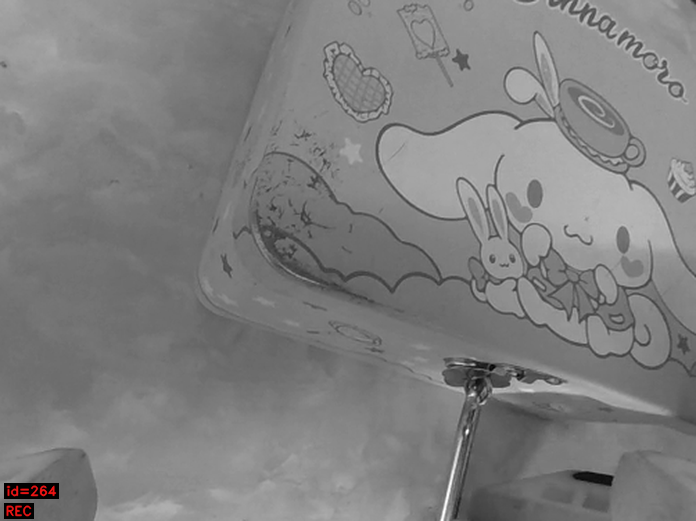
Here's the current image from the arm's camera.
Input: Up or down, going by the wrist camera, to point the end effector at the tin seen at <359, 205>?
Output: up
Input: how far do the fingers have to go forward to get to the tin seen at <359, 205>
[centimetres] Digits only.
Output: 4.4
